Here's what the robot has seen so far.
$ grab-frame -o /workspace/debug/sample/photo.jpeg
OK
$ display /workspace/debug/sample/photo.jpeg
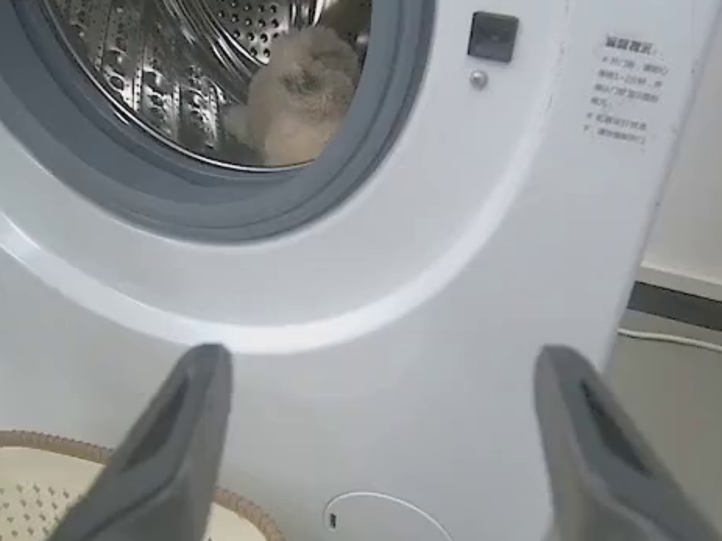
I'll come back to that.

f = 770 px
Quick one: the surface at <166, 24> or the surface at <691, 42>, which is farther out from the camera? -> The surface at <166, 24>.
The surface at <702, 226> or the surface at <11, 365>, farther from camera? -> The surface at <702, 226>.
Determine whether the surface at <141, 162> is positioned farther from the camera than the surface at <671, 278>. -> No.
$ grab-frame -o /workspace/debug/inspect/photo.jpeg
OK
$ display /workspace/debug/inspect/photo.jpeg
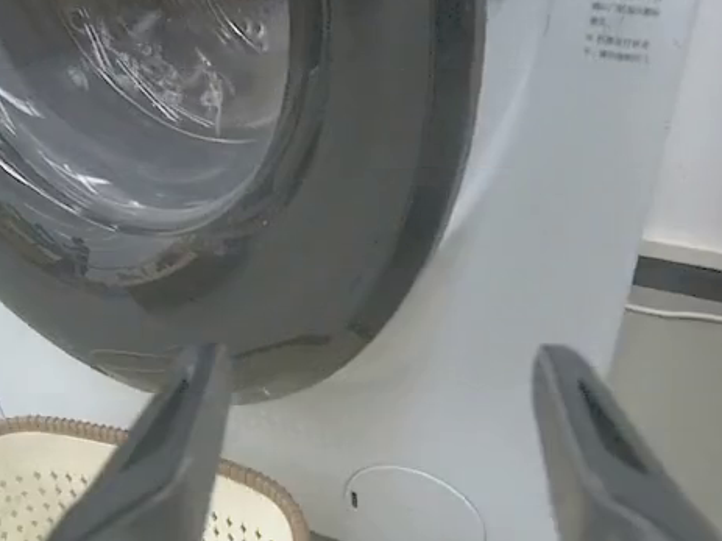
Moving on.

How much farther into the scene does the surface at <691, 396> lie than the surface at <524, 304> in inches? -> Around 15.0 in.
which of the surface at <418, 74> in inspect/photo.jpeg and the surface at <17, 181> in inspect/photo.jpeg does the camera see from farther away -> The surface at <17, 181> in inspect/photo.jpeg.
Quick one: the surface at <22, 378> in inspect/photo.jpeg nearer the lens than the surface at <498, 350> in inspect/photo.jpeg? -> No.
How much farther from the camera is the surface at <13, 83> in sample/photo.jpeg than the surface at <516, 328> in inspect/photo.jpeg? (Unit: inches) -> 3.0 in.
